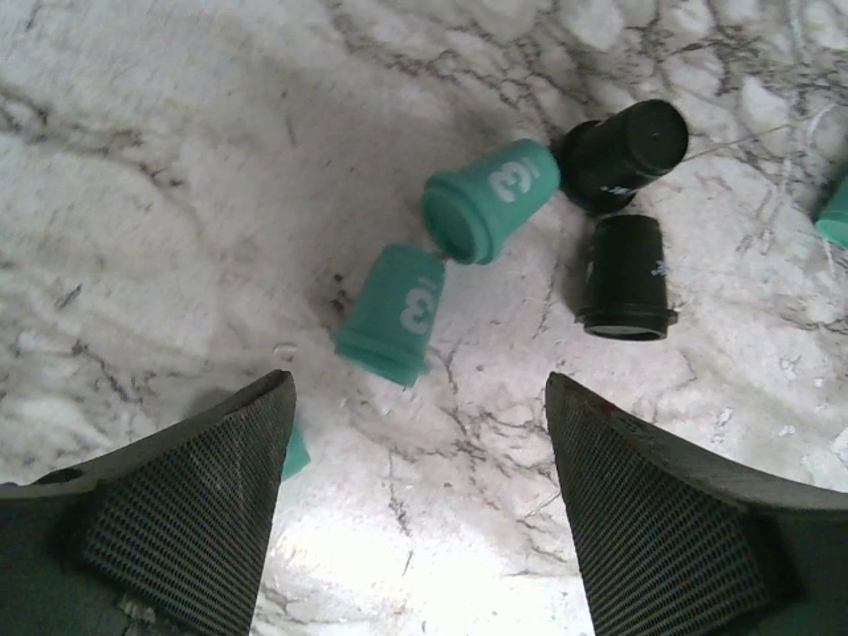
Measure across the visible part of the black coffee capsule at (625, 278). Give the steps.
Real span ≈ 2.7 cm
Endpoints: (587, 278), (665, 278)
Span in the image = 665 − 587 = 78 px
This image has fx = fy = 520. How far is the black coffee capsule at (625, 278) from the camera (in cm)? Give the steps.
Distance = focal length × real span / span in the image = 520 × 2.7 / 78 = 18.0 cm
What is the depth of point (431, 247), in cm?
19.8
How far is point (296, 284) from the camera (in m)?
0.189
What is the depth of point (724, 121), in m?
0.219
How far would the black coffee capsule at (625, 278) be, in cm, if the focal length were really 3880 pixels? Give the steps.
Distance = focal length × real span / span in the image = 3880 × 2.7 / 78 = 134.3 cm
